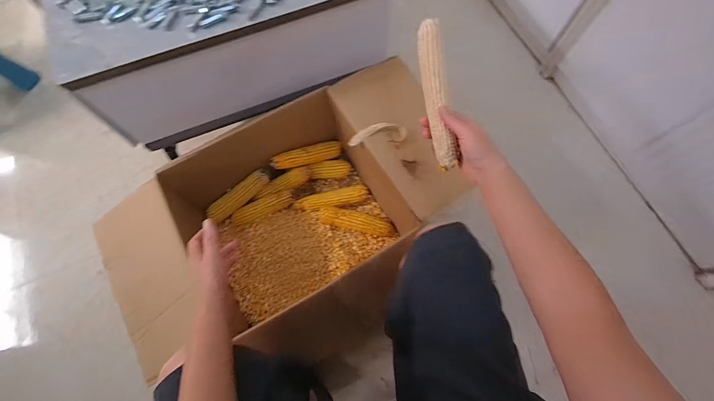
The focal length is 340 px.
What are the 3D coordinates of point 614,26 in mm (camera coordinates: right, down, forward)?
(700, -473, 915)

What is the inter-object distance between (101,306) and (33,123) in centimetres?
68.0

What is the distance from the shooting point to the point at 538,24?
3.653 feet

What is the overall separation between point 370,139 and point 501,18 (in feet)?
2.946

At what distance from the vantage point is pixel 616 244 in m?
1.180

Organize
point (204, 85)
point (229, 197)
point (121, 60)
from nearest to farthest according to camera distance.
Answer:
point (121, 60), point (204, 85), point (229, 197)

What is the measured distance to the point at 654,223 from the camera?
105.4 cm

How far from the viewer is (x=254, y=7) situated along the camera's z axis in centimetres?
66.2

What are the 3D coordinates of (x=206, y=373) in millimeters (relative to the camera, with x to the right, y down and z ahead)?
(-174, 201, 390)

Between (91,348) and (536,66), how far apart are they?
1.710m

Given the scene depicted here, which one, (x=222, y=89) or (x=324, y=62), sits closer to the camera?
(x=222, y=89)

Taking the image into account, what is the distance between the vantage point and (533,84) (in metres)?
1.256

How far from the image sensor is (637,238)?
3.657ft

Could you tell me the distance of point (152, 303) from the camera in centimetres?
69.8

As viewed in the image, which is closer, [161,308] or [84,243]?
[161,308]

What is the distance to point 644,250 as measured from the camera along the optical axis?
43.44 inches

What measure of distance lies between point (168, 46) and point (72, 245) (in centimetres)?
75.1

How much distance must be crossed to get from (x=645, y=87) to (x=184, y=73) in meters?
1.218

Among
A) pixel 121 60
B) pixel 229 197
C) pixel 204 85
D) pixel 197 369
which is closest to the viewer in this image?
pixel 197 369

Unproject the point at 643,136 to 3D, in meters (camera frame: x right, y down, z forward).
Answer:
(0.843, -0.187, 0.990)

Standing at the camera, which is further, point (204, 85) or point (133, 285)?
point (204, 85)

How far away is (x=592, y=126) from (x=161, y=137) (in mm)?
1310

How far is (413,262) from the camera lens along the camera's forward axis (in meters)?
0.504
